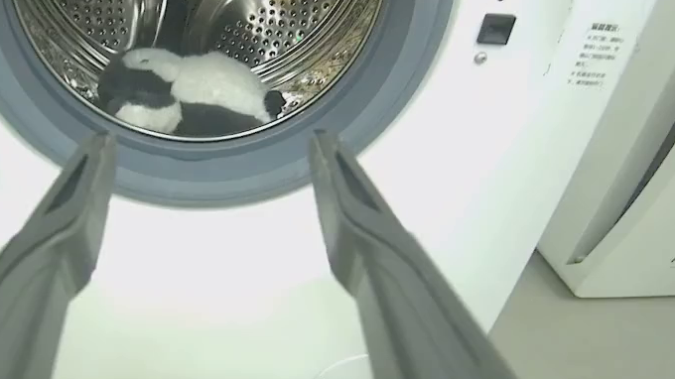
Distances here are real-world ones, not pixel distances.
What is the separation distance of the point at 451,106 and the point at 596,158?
500 mm

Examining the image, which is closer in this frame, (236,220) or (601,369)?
(236,220)

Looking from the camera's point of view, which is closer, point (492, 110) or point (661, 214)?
point (492, 110)

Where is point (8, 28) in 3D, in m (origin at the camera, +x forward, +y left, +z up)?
(0.307, 0.243, 0.117)

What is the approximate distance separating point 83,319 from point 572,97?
0.44 meters

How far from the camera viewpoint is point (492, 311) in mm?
536

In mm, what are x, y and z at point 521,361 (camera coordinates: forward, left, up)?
(773, -242, -232)

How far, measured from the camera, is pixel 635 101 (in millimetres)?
738

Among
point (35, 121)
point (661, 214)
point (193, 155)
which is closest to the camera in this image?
point (35, 121)

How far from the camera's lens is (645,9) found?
36.4 cm

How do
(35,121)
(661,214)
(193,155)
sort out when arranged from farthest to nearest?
1. (661,214)
2. (193,155)
3. (35,121)

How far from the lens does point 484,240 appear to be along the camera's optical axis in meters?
0.47

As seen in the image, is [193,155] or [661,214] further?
[661,214]

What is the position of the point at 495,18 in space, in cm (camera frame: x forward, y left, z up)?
(36.2, -11.0, 12.1)

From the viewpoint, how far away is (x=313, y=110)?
1.426 ft

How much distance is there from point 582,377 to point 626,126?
0.35 metres

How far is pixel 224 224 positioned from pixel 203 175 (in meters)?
0.05

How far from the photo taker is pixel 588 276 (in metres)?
0.85

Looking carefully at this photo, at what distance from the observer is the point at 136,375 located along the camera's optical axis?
494 mm

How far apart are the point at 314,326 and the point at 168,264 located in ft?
0.51

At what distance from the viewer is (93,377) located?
483mm

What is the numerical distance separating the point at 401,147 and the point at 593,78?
0.466 ft

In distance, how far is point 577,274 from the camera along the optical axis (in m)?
0.87
